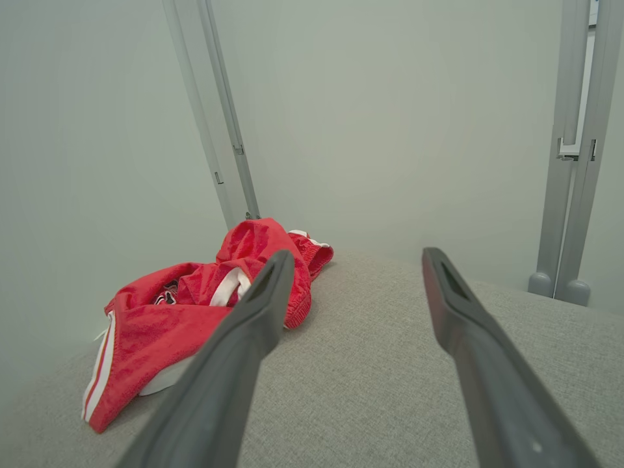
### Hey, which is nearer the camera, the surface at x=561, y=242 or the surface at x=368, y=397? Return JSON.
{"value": "surface at x=368, y=397"}

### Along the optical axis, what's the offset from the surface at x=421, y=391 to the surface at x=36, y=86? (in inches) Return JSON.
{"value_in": 15.5}

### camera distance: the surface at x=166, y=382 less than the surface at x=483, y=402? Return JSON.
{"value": false}

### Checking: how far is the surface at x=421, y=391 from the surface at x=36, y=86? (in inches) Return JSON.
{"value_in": 33.4}

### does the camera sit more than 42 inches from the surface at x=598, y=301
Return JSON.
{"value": false}

